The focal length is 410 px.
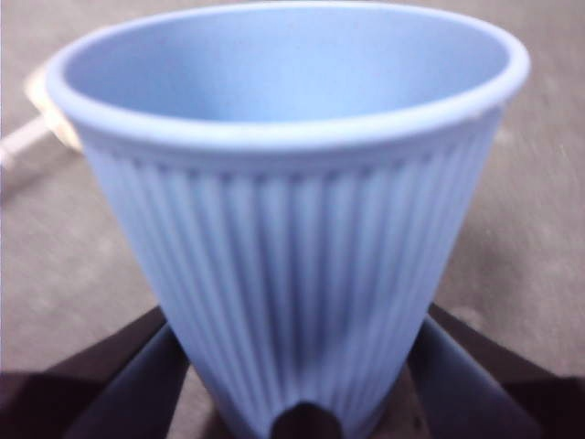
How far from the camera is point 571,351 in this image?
14.3 centimetres

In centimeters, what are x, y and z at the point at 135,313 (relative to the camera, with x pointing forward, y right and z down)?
(16.5, -6.5, 3.8)

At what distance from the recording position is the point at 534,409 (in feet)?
0.229

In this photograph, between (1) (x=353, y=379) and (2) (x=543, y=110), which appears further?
(2) (x=543, y=110)

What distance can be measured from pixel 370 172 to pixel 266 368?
45 mm

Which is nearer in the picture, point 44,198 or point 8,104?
point 44,198

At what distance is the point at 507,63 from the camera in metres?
0.061

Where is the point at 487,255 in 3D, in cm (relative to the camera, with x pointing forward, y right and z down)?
(17.9, 8.1, 1.6)

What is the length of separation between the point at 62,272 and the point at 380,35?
16.7 centimetres

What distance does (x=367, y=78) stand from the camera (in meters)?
0.100

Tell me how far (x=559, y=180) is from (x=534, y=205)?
28 millimetres

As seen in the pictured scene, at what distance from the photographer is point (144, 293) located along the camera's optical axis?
0.566ft

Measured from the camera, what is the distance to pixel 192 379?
143 mm

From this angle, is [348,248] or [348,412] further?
[348,412]

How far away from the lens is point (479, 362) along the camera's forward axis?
87mm

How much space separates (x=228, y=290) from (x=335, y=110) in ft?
0.206

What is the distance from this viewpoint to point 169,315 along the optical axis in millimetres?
81

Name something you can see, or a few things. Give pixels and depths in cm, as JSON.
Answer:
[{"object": "cup", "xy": [292, 238], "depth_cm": 5.5}]
